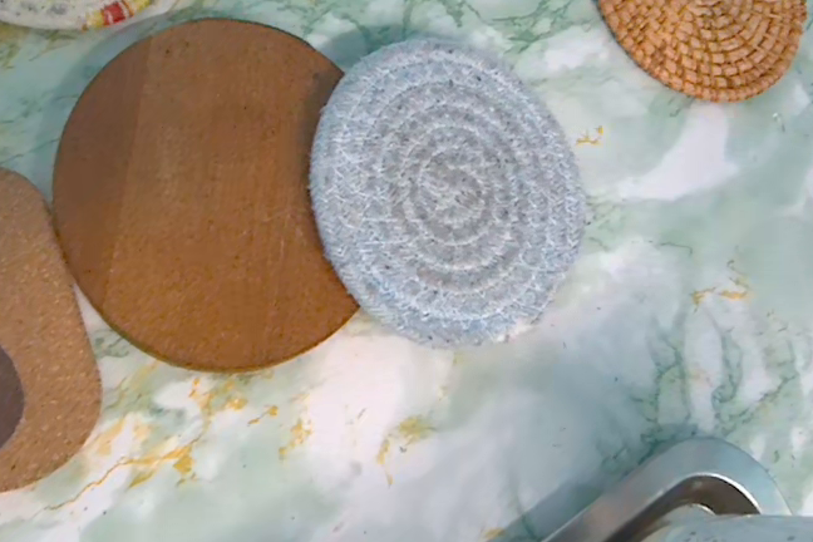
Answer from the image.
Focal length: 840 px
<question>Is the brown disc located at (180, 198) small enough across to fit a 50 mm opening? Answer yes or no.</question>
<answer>No</answer>
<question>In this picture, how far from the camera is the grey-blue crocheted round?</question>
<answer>Around 293 mm.</answer>
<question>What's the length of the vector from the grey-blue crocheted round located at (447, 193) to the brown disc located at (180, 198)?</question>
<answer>~91 mm</answer>
